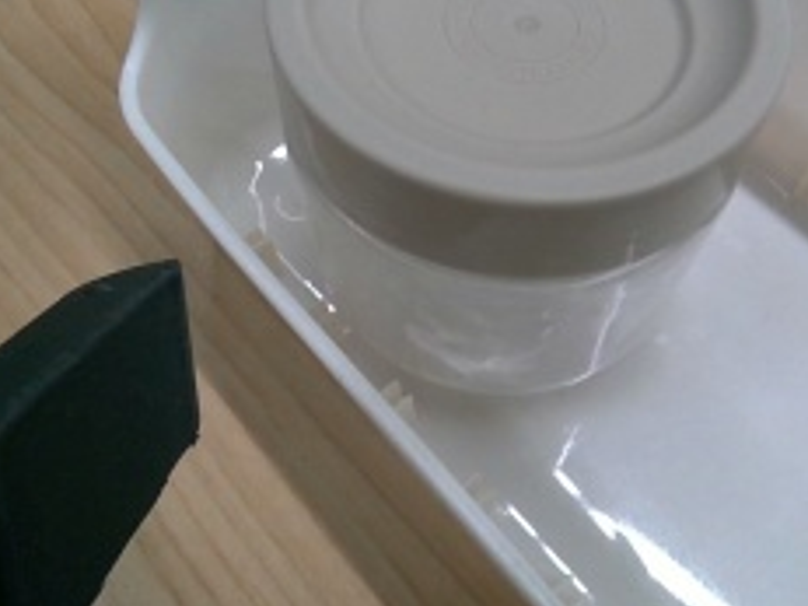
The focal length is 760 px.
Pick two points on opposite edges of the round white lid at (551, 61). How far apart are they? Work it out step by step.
True size ≈ 7.2 cm
Edge pixels: (278, 61), (785, 61)
Apparent size = 785 − 278 = 507 px
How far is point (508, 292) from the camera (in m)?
0.115
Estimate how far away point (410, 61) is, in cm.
11.4
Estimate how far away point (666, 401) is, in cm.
17.6
